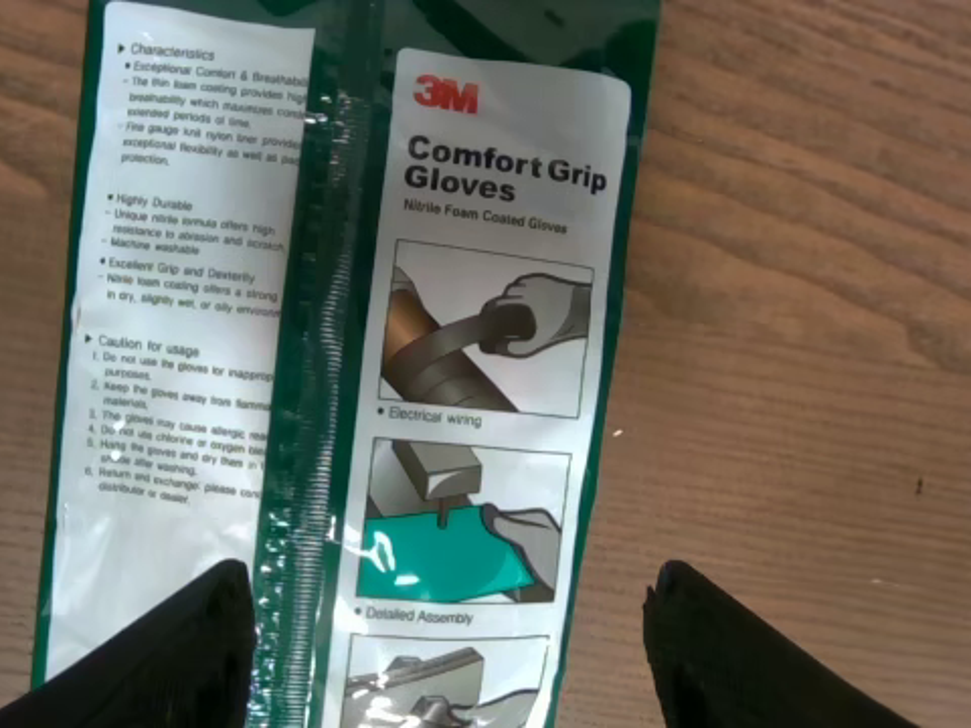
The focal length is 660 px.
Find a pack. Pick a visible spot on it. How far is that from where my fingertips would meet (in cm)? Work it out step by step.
Where the fingertips would meet: at (443, 597), depth ≈ 9.5 cm
Pack: at (367, 154), depth ≈ 15.6 cm
Forward = object depth − fingertip depth = 15.6 − 9.5 = 6.1 cm
Right of the fingertips ≈ -1.9 cm
Down from the fingertips ≈ -8.3 cm
Total distance = √(forward² + right² + down²) = √(6.1² + (-1.9)² + (-8.3)²) = 10.5 cm
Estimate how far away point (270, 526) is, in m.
0.155
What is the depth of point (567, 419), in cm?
16.7
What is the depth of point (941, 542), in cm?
20.1
